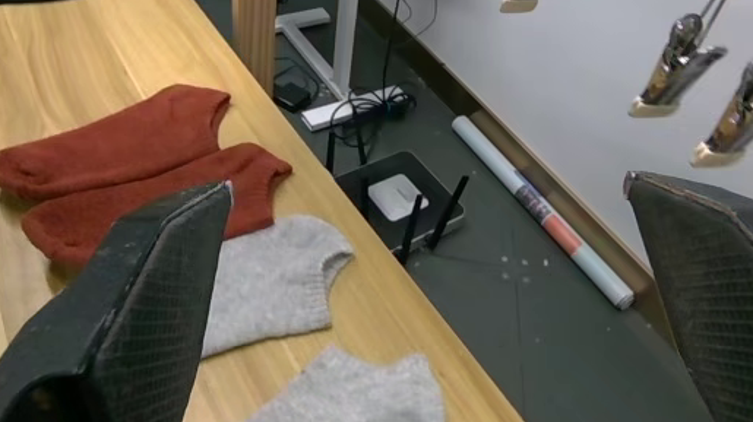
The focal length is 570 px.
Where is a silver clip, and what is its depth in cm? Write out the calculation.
Pixel: (685, 62)
Opposite edges: (667, 43), (702, 74)
Size in the image = √((702 - 667)² + (74 - 43)²) = 47 px
True size ≈ 2.3 cm
Distance from the camera = focal length × true size / size in the image = 570 × 2.3 / 47 = 27.9 cm
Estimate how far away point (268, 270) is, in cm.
39.1
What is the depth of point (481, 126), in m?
1.452
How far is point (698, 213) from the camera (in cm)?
8.4
